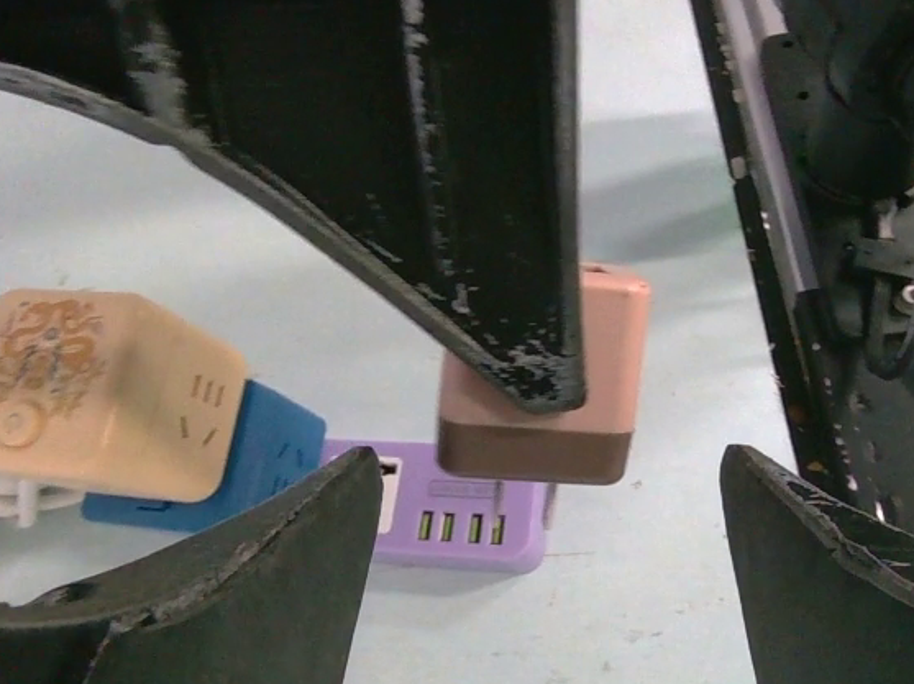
Prompt: What advance is still needed to bring the fingertips level with the plug near <278, 438>?
(a) 4.6 centimetres (b) 13.0 centimetres (c) 7.7 centimetres (d) 22.0 centimetres
Response: (c)

Prompt: The purple power strip — how far ahead of the fingertips along the approach axis?
(a) 9.5 centimetres (b) 5.9 centimetres (c) 3.7 centimetres
Response: (b)

Prompt: How should I move, left or right, to get my gripper in line with the small round button?
(a) right (b) left
Response: (b)

Prompt: Estimate how far the plug near <278, 438> sits to the left or right of the gripper tips.
(a) left by 10.9 centimetres (b) right by 10.9 centimetres
Response: (a)

